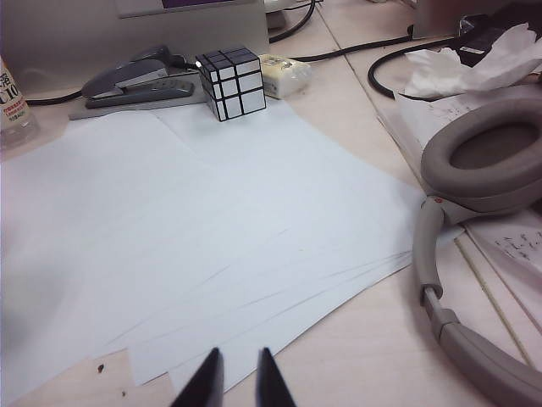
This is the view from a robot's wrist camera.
> Measure the straight-line distance from point (x=499, y=116) to point (x=246, y=331). Give it in mm. Tell me briefly.
About 222 millimetres apart.
> Measure the straight-line distance from point (x=482, y=194) to the stapler located at (x=135, y=80). Give it in mm. Tell me briefly.
About 407 millimetres apart.
> Measure the straight-line distance from point (x=211, y=152) to point (x=173, y=183). Give it in mm. Tell me briefly.
About 56 millimetres apart.
